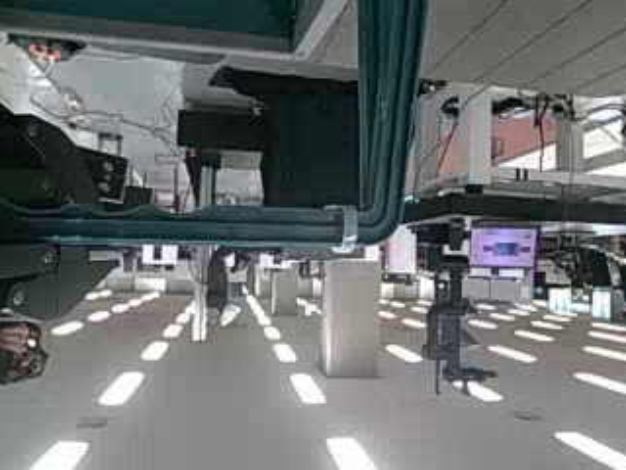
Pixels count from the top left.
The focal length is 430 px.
**At what distance from the camera does the spot at (417, 165) appear, in centimetres?**
238 centimetres

**At what distance from the camera does the spot at (564, 188) appear, in centimetres?**
205 centimetres

**At what distance from the camera does the spot at (623, 61) appear, in centimetres?**
61 centimetres

**At what distance from the camera does the spot at (521, 110) appear, in centimetres?**
215 centimetres

**At what distance from the camera does the spot at (536, 449) appear, in centimetres?**
394 centimetres

**At what distance from the camera does the spot at (325, 79) appear, in centimetres?**
243 centimetres

**Depth to the spot at (241, 89), please. Report lengths in centimetres.**
237 centimetres

**Next, the distance between the spot at (521, 110) and the spot at (564, 188). Report lengths in centimetres.**
44 centimetres

